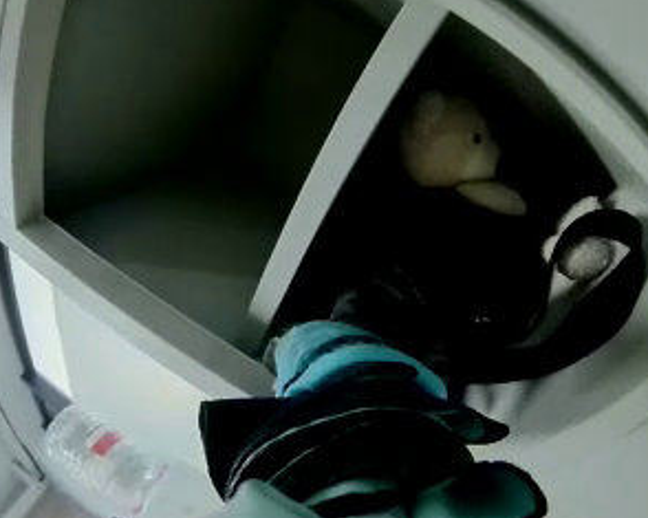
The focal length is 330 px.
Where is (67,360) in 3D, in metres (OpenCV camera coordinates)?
(-1.800, 0.602, 1.969)

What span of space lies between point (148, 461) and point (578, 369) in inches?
53.94

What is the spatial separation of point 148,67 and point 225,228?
0.609 feet

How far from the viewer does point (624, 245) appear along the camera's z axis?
0.188 metres

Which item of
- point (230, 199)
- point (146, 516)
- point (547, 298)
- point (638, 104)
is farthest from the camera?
point (146, 516)

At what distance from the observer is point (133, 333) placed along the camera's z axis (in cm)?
23.3

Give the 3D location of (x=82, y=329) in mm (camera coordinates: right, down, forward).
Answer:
(-1385, 334, 1686)

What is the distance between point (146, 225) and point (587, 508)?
467mm

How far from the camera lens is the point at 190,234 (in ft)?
1.162

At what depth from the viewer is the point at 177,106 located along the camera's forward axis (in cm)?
38.1

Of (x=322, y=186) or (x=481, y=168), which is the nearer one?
(x=322, y=186)

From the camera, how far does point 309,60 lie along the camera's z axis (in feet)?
1.566

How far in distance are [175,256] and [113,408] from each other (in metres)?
2.356

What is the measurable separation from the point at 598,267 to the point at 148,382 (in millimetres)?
1937

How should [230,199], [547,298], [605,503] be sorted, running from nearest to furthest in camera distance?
[605,503] < [547,298] < [230,199]

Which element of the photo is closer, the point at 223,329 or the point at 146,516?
the point at 223,329

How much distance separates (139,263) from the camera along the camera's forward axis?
11.35 inches

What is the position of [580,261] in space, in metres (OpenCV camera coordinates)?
(0.199, -0.008, 0.220)

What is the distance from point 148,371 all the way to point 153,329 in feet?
5.399

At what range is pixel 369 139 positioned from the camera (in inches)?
7.56

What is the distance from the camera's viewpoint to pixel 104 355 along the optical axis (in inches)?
67.09

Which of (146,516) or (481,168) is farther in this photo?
(146,516)

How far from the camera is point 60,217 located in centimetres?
27.7
